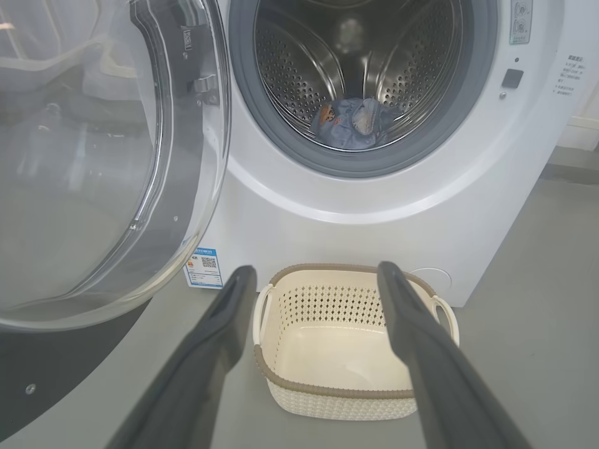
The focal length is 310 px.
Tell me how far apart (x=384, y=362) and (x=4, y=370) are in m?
0.48

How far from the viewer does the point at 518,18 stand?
12.49 inches

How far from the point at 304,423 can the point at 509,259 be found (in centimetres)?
63.8

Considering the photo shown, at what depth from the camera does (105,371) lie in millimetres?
495

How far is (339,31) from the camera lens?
2.162 ft

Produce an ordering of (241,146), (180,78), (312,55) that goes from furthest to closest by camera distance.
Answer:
(312,55), (241,146), (180,78)

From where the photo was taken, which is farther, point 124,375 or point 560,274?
point 560,274

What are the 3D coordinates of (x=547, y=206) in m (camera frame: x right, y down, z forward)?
(0.851, -0.062, 0.962)

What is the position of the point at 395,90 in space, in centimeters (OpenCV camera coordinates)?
(23.2, -32.3, 70.6)

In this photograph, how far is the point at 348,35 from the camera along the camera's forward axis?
2.173 feet

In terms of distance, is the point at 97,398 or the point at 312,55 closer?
the point at 97,398

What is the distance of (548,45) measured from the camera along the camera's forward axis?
0.32 meters

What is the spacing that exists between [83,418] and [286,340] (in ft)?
1.00

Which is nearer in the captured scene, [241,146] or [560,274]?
[241,146]

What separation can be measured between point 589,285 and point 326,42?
2.788 feet

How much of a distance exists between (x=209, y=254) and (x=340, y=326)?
280mm

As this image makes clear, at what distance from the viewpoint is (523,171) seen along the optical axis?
412mm

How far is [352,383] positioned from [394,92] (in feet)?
2.07

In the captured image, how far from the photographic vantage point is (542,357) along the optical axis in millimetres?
515

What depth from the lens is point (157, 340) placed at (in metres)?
0.55

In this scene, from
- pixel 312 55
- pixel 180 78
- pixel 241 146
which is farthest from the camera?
pixel 312 55

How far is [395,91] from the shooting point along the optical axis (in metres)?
0.71

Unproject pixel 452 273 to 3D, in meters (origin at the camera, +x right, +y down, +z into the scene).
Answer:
(0.284, 0.092, 0.546)
